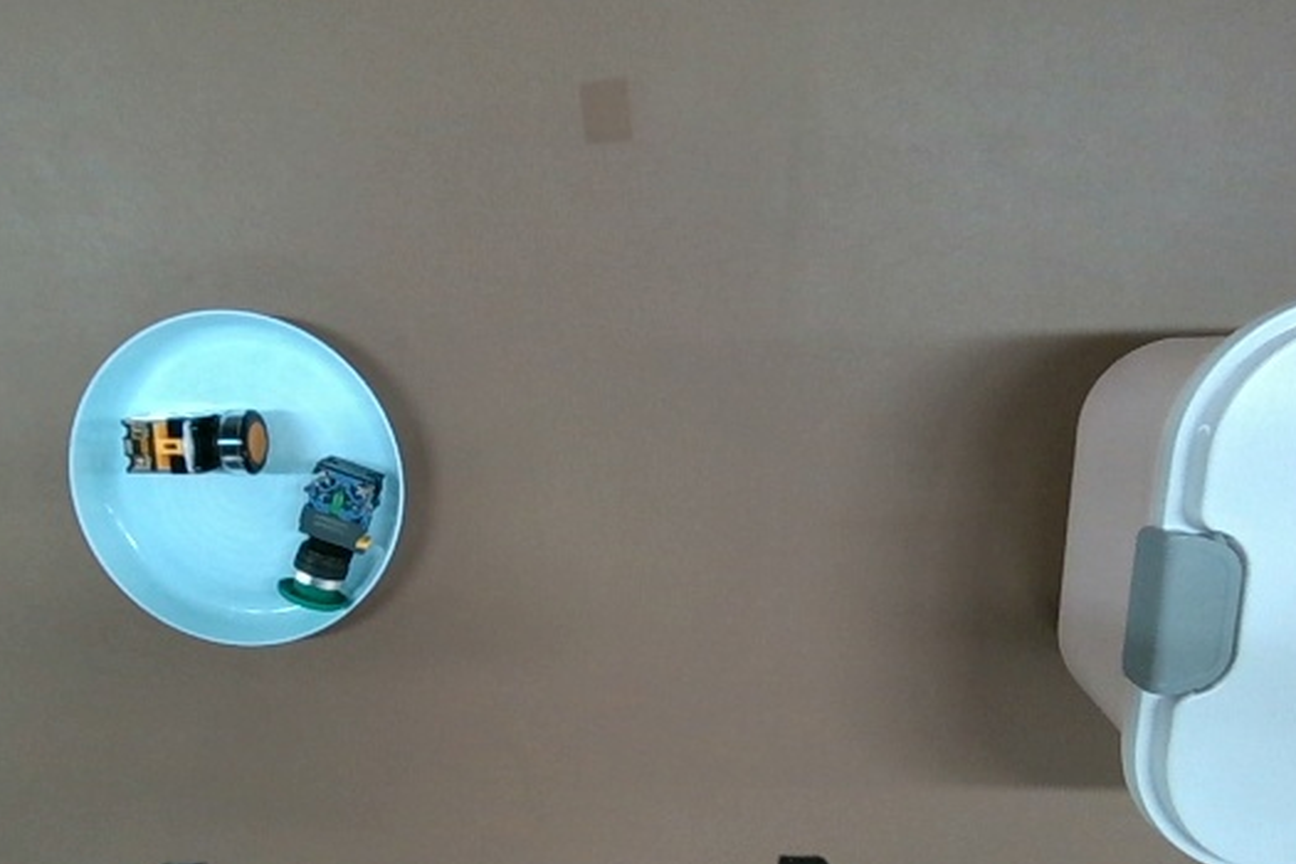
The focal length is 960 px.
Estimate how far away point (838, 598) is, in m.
0.527
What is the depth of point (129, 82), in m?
0.491
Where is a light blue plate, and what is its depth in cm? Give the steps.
Pixel: (198, 549)
Opposite edges: (113, 355), (359, 601)
Apparent span = √((359 - 113)² + (601 - 355)²) = 348 px
Physical span ≈ 18.5 cm
Distance = focal length · physical span / apparent span = 960 · 18.5 / 348 = 51.0 cm
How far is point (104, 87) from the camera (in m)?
0.492
